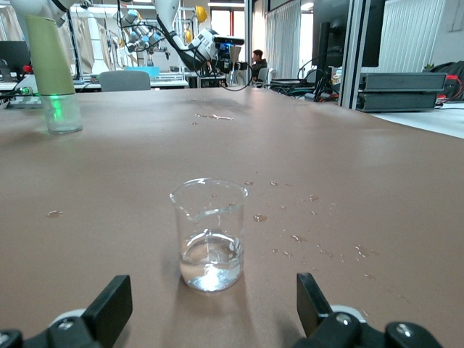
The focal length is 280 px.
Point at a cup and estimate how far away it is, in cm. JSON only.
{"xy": [221, 268], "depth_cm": 18.6}
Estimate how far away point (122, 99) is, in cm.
129.6
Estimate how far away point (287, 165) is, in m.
0.413
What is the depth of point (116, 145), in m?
0.528
